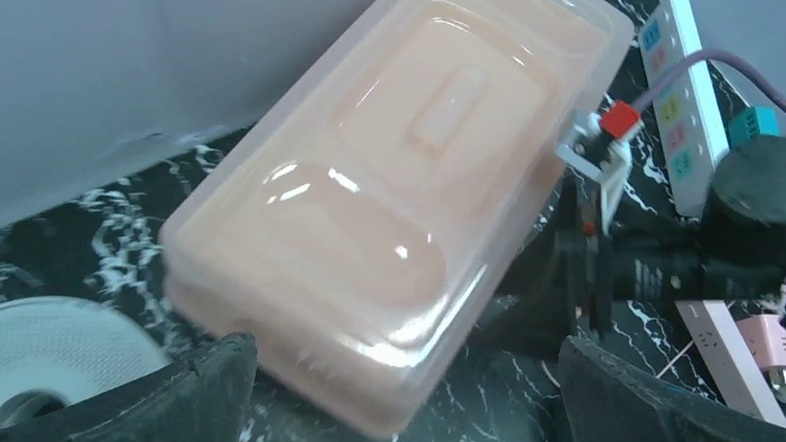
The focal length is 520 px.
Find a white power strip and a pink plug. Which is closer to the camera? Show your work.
White power strip: pixel (690, 121), depth ≈ 65.4 cm
Pink plug: pixel (780, 347), depth ≈ 56.8 cm
Depths: 56.8 < 65.4
Answer: pink plug
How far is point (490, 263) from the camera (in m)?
0.343
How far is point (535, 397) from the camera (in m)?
0.545
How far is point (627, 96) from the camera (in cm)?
71.7
